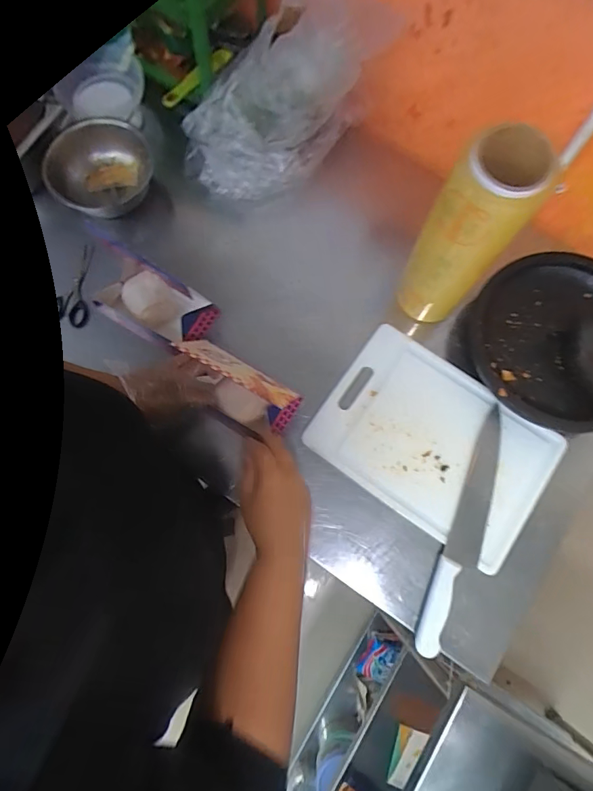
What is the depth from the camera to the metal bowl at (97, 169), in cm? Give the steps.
Opposite edges: (40, 169), (153, 169)
Physical span across the view ≈ 18.7 cm
Span in the image = 153 - 40 = 113 px
Focal length ≈ 440 px
Distance from the camera = focal length × physical span / span in the image = 440 × 18.7 / 113 = 72.8 cm
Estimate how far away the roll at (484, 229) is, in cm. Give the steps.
Opposite edges: (540, 132), (401, 311)
Physical span across the view ≈ 31.1 cm
Span in the image = √((540 - 401)² + (311 - 132)²) = 227 px
Distance from the camera = focal length × physical span / span in the image = 440 × 31.1 / 227 = 60.3 cm
